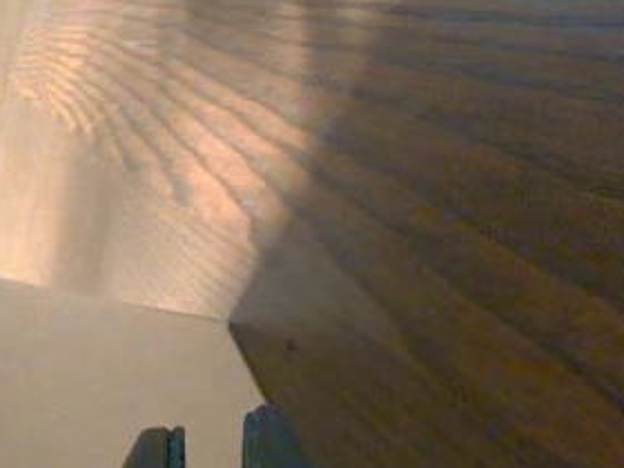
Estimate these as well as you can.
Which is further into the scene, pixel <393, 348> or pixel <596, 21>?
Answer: pixel <393, 348>
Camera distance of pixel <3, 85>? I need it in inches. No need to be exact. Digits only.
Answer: 36
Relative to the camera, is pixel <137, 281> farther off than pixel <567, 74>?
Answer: yes
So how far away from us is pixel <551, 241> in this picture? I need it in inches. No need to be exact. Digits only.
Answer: 6
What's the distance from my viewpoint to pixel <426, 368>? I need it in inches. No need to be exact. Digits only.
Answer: 7
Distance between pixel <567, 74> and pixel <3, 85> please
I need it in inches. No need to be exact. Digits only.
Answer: 35
